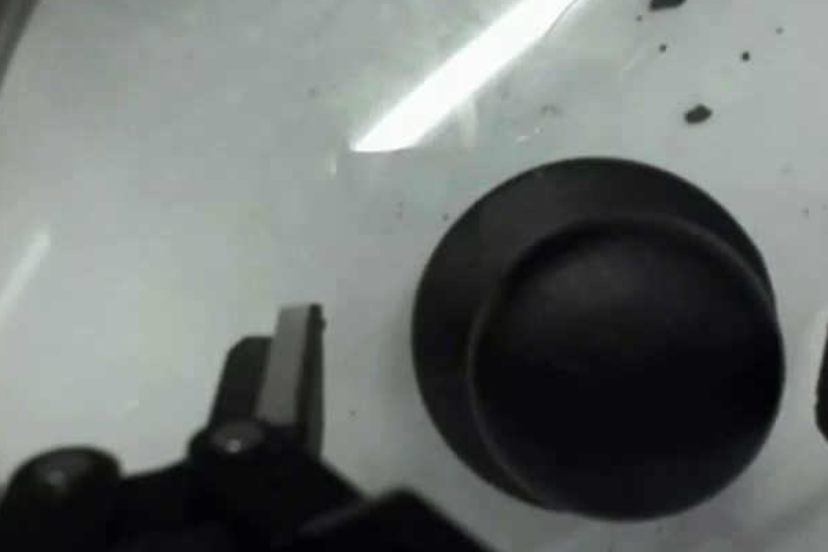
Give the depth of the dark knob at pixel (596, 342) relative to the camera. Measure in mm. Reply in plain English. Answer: In camera coordinates, the dark knob at pixel (596, 342) has a depth of 161 mm.
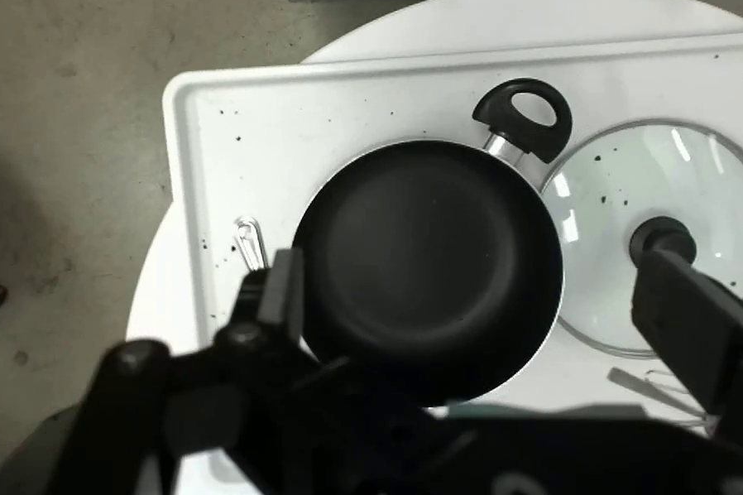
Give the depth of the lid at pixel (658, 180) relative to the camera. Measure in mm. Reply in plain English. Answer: In camera coordinates, the lid at pixel (658, 180) has a depth of 624 mm.
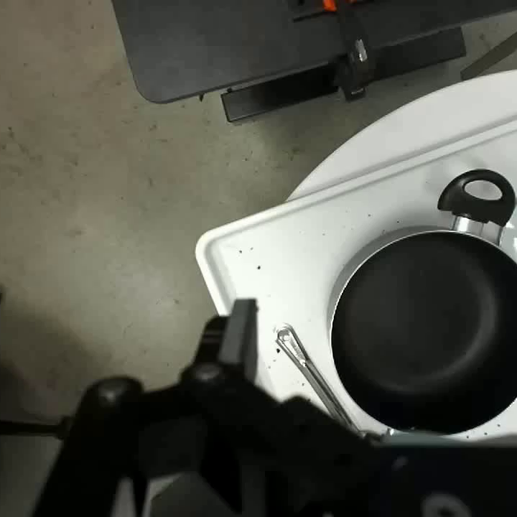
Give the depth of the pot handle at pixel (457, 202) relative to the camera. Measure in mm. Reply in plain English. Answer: In camera coordinates, the pot handle at pixel (457, 202) has a depth of 588 mm.
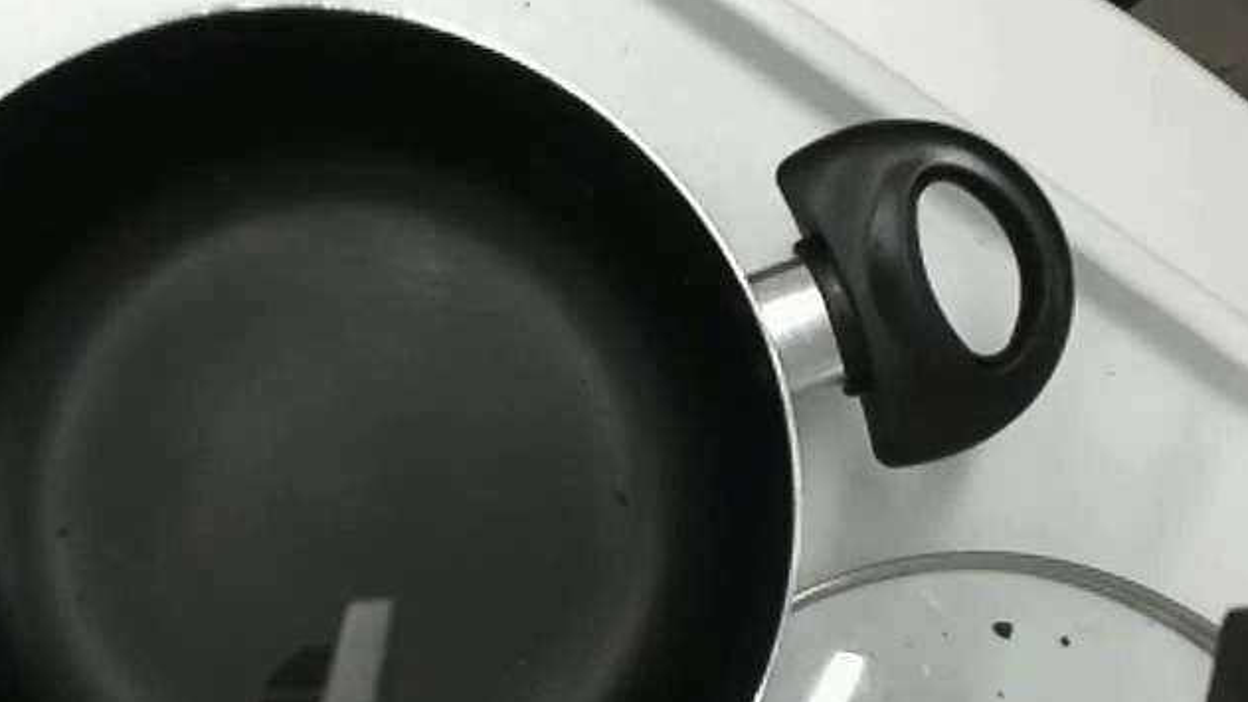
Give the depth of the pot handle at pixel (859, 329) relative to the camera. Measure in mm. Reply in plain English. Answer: In camera coordinates, the pot handle at pixel (859, 329) has a depth of 359 mm.
